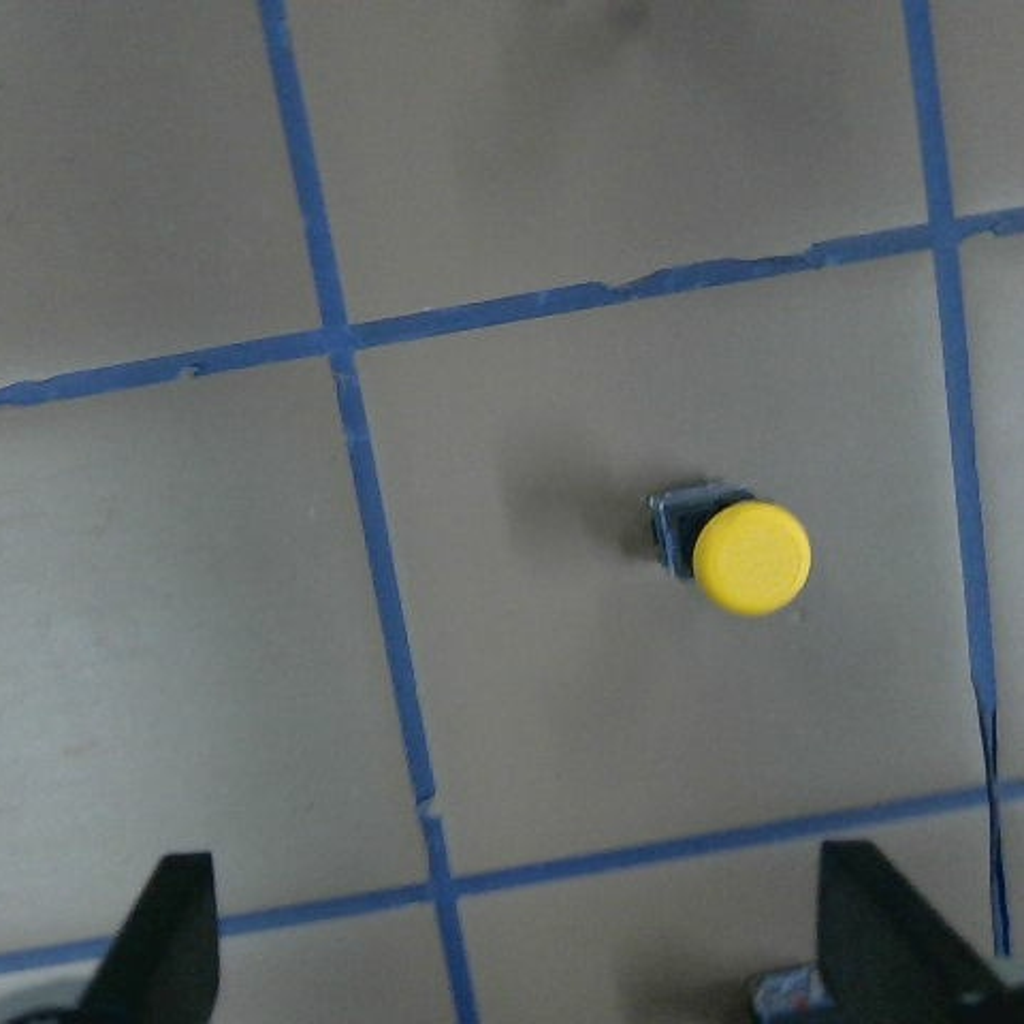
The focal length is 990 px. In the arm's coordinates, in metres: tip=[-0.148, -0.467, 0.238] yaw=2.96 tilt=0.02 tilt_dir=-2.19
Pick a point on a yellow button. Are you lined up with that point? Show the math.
Yellow button: at (754, 553)
Going straight down, the gripper lands at: (463, 597)
Gap right in the picture ≈ 0.094 m
Gap up in the picture ≈ 0.026 m
Picture right, in the arm's axes = (cos(yaw), sin(yaw)) = (cos(2.96), sin(2.96)) = (-0.984, 0.181)
Picture up, in the arm's axes = (-sin(yaw), cos(yaw)) = (-0.181, -0.984)
Move = gap right · picture right + gap up · picture up = 0.094 · (-0.984, 0.181) + 0.026 · (-0.181, -0.984) = (-0.097, -0.009) m
Target = tip + move = (-0.148, -0.467) + (-0.097, -0.009) = (-0.245, -0.476) m
Distance to move = √((-0.097)² + (-0.009)²) = 0.097 m
Lined up (within 0.02 m)? 0.097 ≥ 0.02, so no
